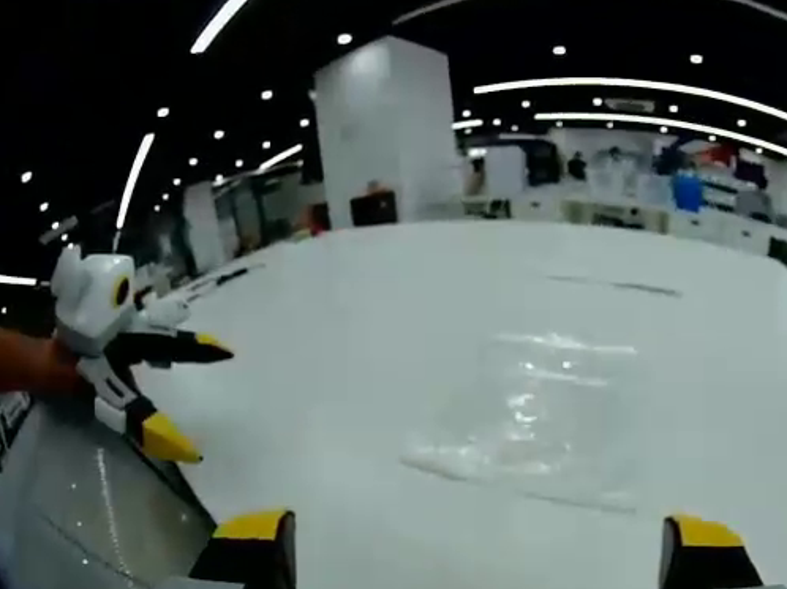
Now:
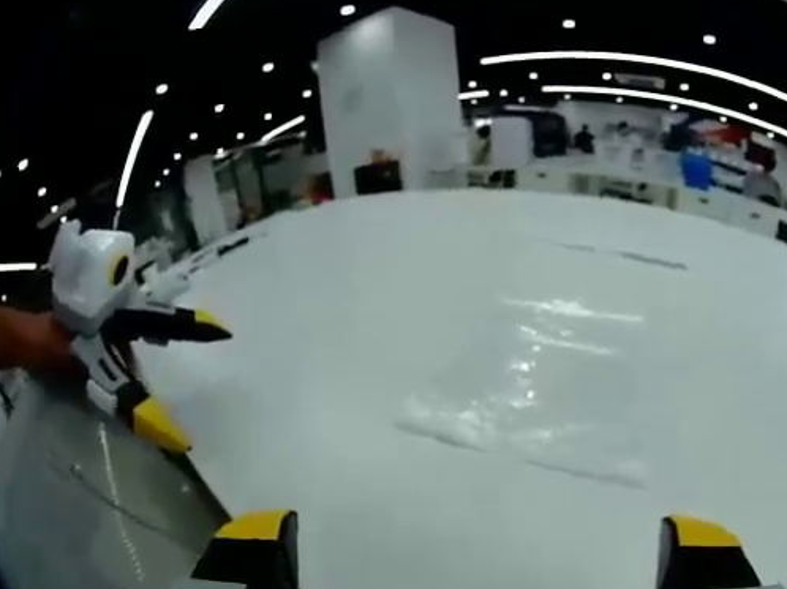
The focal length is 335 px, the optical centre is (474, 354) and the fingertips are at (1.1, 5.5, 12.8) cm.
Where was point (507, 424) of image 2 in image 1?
[506, 457]
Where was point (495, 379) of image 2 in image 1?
[493, 413]
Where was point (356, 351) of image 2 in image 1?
[355, 384]
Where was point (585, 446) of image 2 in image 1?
[583, 474]
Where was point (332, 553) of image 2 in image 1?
[332, 575]
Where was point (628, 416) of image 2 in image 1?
[624, 444]
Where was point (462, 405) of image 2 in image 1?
[461, 438]
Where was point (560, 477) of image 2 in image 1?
[558, 507]
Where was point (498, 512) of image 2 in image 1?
[498, 541]
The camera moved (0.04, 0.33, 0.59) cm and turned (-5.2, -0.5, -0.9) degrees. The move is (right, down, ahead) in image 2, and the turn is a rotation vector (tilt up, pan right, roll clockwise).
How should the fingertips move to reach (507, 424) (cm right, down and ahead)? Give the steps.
Match in image 1: (506, 457)
Lens distortion: small
With the camera's turn undone = (506, 457) rotated by (5.2, 0.5, 0.9) degrees = (507, 425)
Disparity in y = 425 - 424 = 1 px, too small to triangulate
Depth ≈ 22.8 cm
Right of the camera = (x - centre x) · depth / focal length = (507 - 474) · 22.8 / 335 = 2.2 cm
Down from the camera = (y - centre y) · depth / focal length = (424 - 354) · 22.8 / 335 = 4.8 cm
Offset = (right, down, depth) - fingertips = (2.2, 4.8, 22.8) - (1.1, 5.5, 12.8) = (1.1, -0.7, 10.0) cm
Between the fingers? no
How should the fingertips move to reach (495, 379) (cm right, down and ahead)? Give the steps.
Match in image 1: (493, 413)
Lens distortion: small
With the camera's turn undone = (493, 413) rotated by (5.2, 0.5, 0.9) degrees = (495, 382)
Disparity in y = 382 - 379 = 3 px, too small to triangulate
Depth ≈ 26.8 cm
Right of the camera = (x - centre x) · depth / focal length = (495 - 474) · 26.8 / 335 = 1.7 cm
Down from the camera = (y - centre y) · depth / focal length = (379 - 354) · 26.8 / 335 = 2.0 cm
Offset = (right, down, depth) - fingertips = (1.7, 2.0, 26.8) - (1.1, 5.5, 12.8) = (0.6, -3.5, 14.0) cm
Between the fingers? no
